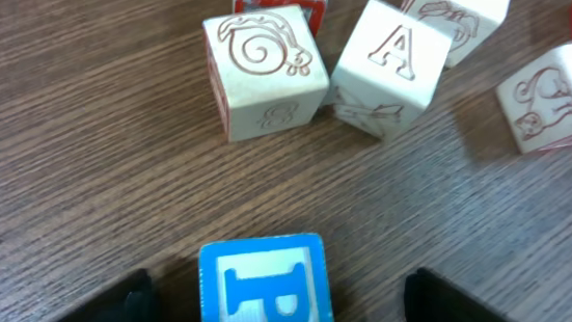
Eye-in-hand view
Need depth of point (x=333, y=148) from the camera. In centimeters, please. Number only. 13.1
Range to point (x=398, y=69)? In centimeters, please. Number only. 10.2
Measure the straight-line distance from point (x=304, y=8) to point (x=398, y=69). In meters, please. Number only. 0.038
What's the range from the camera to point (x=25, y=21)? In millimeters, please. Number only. 130
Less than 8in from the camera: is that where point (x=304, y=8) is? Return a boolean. True
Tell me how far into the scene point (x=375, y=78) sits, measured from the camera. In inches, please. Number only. 4.0
